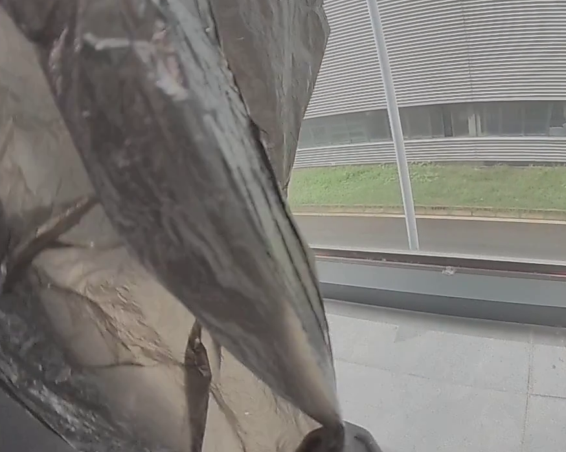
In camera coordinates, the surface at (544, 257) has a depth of 438 mm.
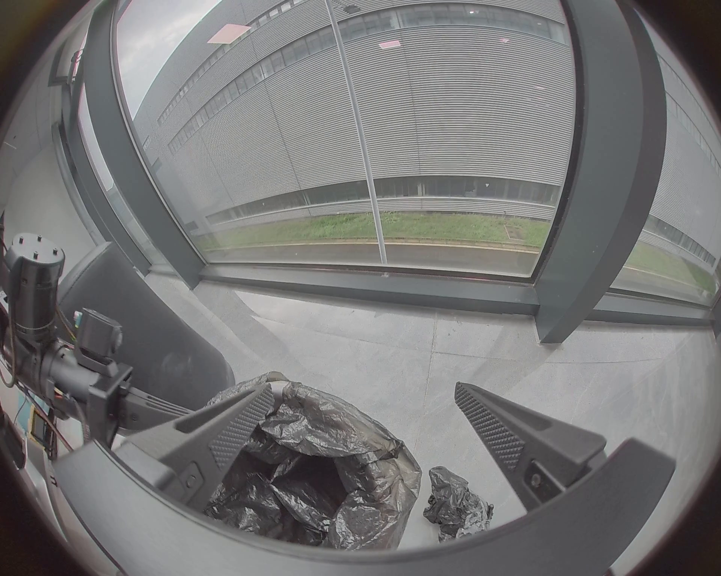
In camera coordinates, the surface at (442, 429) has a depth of 285 mm.
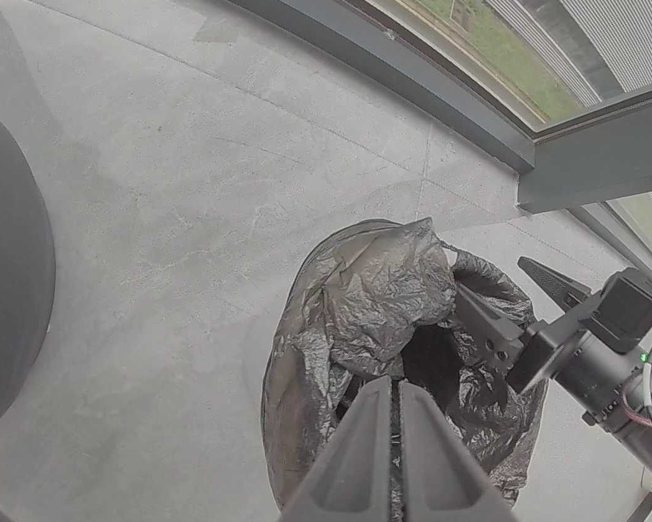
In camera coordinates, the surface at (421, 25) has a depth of 409 mm.
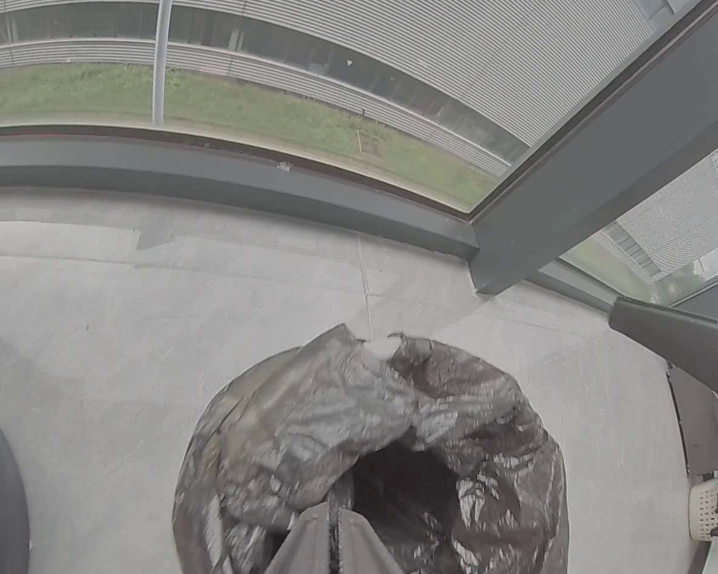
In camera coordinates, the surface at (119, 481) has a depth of 214 mm.
